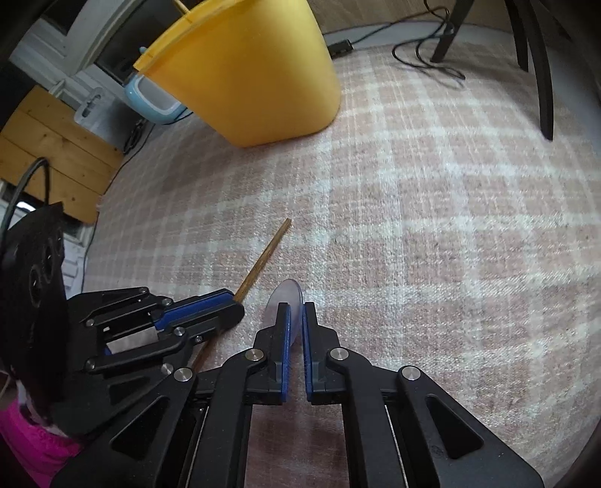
Depth estimate for the surface at <330, 255>, please.
(A) 0.100 metres
(B) 0.144 metres
B

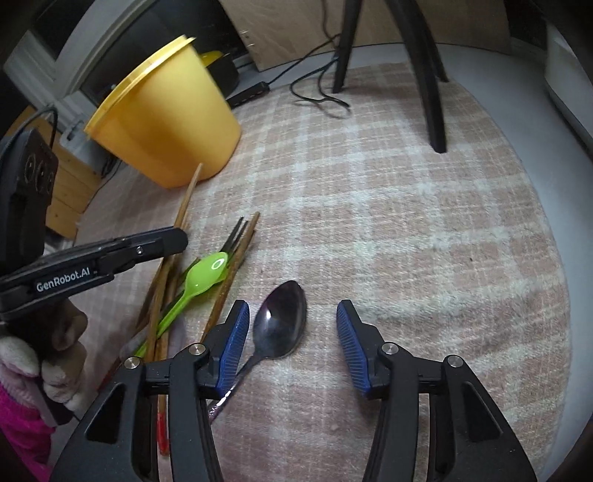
Depth estimate for the surface at <372, 247>, please.
(A) 0.134 metres
(B) 0.067 metres
(C) 0.017 metres
(D) 0.034 metres
A

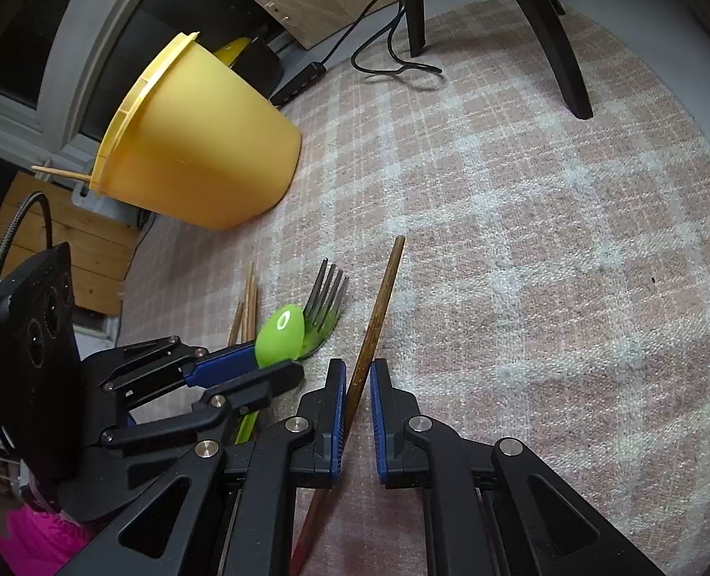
Depth estimate for the surface at <224, 429>, please.
(A) 0.057 metres
(B) 0.108 metres
(C) 0.030 metres
(D) 0.205 metres
B

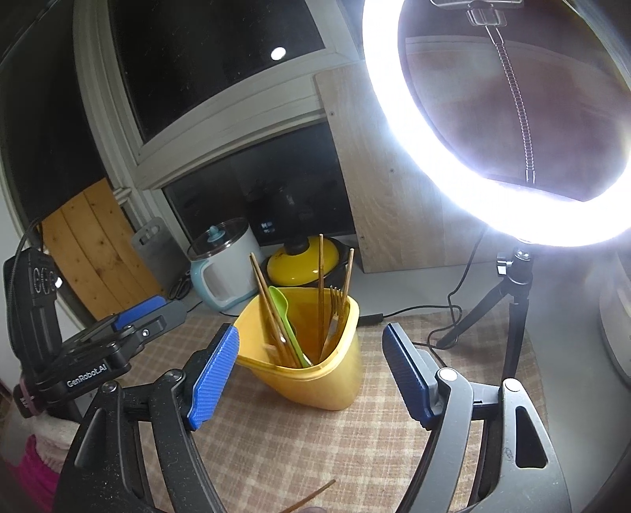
Depth estimate for the surface at <451, 236>, please.
(A) 0.229 metres
(B) 0.413 metres
B

